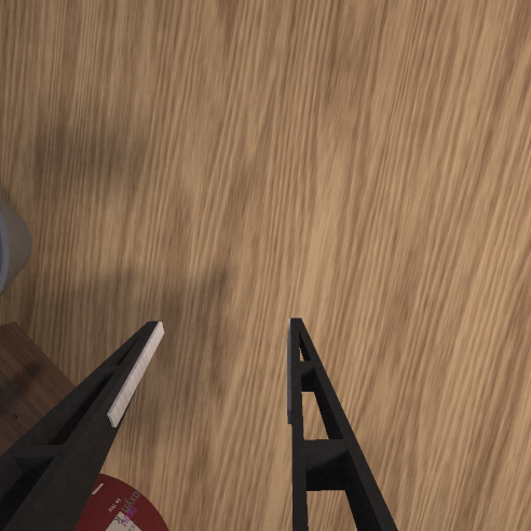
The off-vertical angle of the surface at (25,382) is 1 degree.
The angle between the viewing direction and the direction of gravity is 11 degrees.
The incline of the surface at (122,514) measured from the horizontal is 81 degrees.
